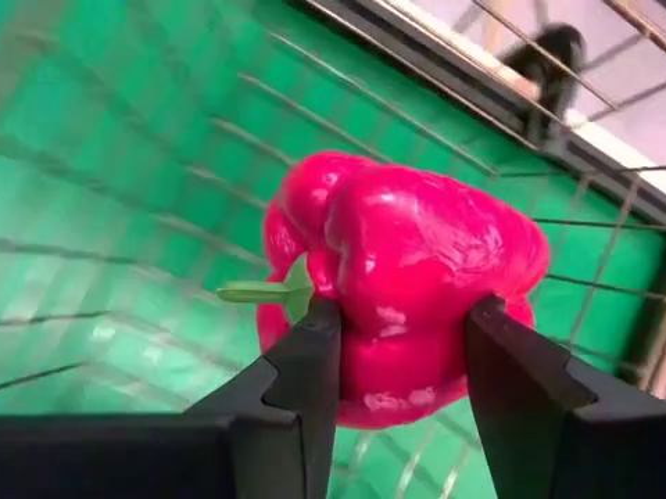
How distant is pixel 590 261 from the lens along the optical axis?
0.30m

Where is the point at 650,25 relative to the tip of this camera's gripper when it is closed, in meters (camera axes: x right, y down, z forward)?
(0.101, -0.103, 0.053)

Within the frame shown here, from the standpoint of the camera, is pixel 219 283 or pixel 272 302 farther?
pixel 219 283

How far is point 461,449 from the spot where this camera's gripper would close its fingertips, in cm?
21.5

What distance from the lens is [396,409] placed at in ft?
0.34

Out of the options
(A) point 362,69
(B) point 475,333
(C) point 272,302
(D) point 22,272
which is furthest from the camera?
(A) point 362,69

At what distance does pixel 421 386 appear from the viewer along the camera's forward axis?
101 mm

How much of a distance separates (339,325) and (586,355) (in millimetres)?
279

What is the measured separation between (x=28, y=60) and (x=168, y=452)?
0.27m

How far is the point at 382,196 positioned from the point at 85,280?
0.656 feet

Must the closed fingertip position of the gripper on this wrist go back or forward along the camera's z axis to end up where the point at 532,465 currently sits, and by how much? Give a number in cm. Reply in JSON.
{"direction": "back", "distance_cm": 4.0}

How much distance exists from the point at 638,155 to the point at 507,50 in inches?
4.83

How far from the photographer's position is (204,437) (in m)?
0.04

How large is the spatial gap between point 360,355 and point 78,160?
208 mm

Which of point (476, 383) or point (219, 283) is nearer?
point (476, 383)

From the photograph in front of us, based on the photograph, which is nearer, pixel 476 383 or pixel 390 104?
pixel 476 383

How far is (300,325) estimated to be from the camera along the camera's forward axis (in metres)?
0.09

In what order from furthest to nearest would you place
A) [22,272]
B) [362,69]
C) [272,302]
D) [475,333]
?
[362,69]
[22,272]
[272,302]
[475,333]

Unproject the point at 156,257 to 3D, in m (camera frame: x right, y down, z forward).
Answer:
(-0.093, 0.004, 0.248)

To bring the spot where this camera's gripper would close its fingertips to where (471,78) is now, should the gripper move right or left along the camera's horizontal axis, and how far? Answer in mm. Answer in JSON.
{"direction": "right", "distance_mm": 64}

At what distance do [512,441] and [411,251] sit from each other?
4.1 centimetres

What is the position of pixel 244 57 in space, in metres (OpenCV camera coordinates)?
(-0.048, -0.107, 0.256)

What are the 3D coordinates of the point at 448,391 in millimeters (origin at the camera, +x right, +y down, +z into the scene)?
(27, 33, 104)

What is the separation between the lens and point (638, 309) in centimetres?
30.7

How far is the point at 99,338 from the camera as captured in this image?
24.3 centimetres

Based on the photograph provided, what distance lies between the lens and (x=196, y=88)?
9.89 inches

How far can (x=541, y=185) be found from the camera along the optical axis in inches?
11.36
